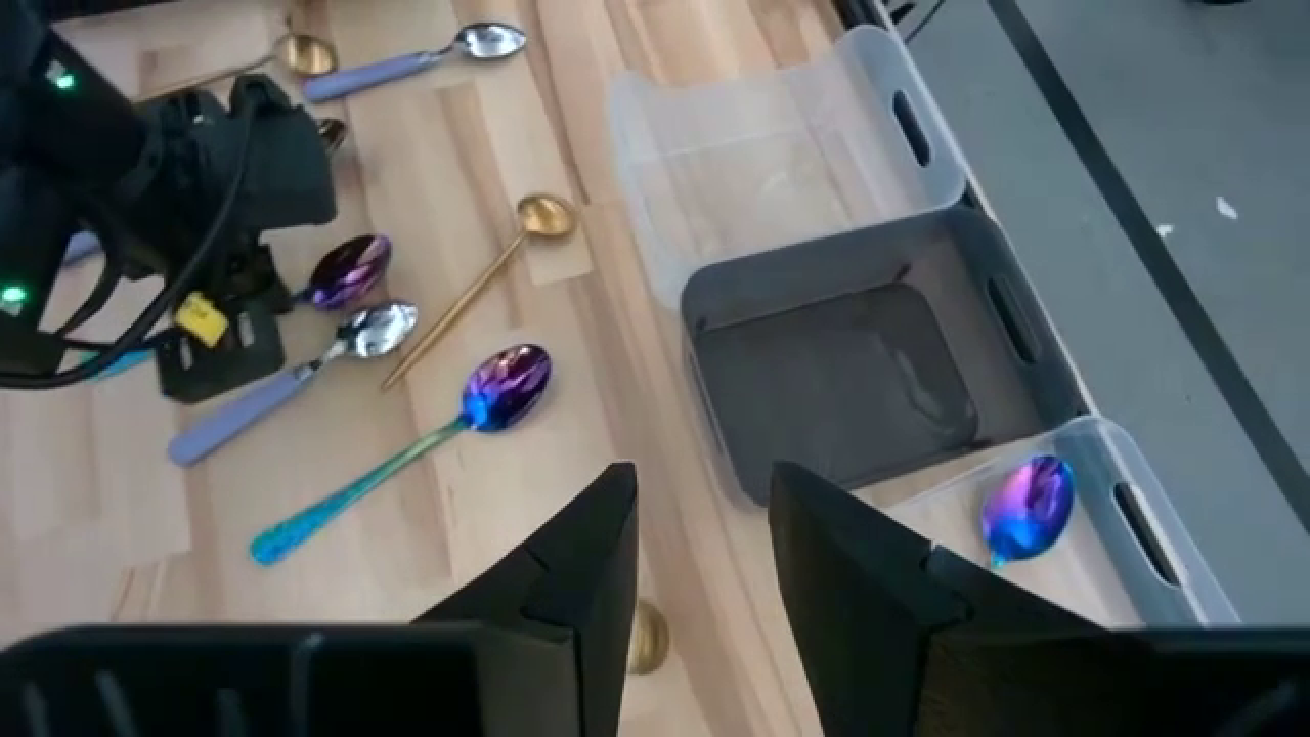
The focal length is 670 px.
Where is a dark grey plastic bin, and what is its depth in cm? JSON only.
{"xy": [881, 365], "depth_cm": 44.0}
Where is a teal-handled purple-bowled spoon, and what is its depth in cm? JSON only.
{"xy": [506, 381], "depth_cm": 39.7}
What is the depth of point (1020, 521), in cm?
38.0
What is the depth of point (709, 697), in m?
0.373
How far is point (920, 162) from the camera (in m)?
0.429
